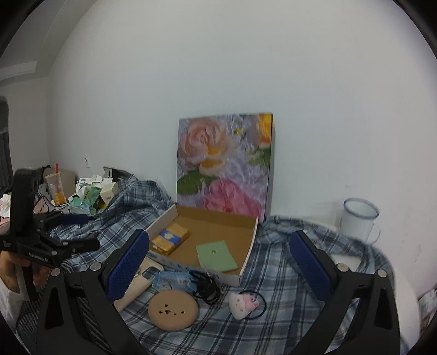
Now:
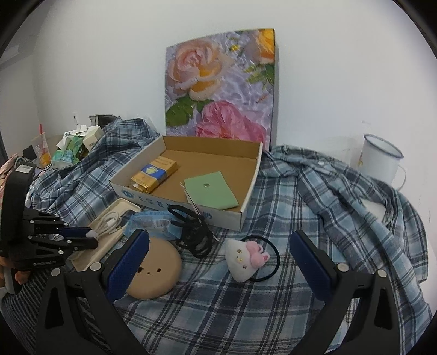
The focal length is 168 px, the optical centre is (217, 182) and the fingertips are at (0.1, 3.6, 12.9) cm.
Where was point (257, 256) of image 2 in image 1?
[250, 303]
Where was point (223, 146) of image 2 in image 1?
[226, 218]
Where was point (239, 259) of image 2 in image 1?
[238, 305]
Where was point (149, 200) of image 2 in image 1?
[170, 262]
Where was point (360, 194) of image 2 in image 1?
[337, 253]
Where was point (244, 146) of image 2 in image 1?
[243, 219]
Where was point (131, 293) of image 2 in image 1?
[160, 326]
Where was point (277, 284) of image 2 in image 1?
[264, 321]
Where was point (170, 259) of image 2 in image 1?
[189, 304]
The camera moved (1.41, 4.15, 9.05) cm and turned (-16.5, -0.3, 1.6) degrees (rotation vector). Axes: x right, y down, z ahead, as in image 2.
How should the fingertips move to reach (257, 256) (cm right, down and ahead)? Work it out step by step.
Match in image 1: (250, 303)
Lens distortion: too large to triangulate
Depth ≈ 15.0 cm
Right of the camera ≈ 3.9 cm
Down from the camera ≈ 7.1 cm
From the fingertips = (right, down, depth) - fingertips = (3.9, 7.1, 15.0) - (0.1, 3.6, 12.9) = (3.8, 3.5, 2.1) cm
Between the fingers? no
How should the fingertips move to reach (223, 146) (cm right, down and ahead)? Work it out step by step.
Match in image 1: (226, 218)
Lens distortion: small
Without the rotation = (226, 218) rotated by (16.5, 0.3, -1.6) degrees = (227, 169)
Parallax in y = 169 - 146 = 23 px
Pixels from centre = 169 - 182 = -13 px
Depth = (focal length * move down - pixels from centre * move ahead) / parallax = (168 * 4.15 - (-13) * 9.05) / 23 = (697.2 - (-117.65)) / 23 = 814.85 / 23 = 35.4 cm
Right of the camera ≈ 1.1 cm
Down from the camera ≈ -7.7 cm
From the fingertips = (right, down, depth) - fingertips = (1.1, -7.7, 35.4) - (0.1, 3.6, 12.9) = (1.0, -11.3, 22.5) cm
Between the fingers? no
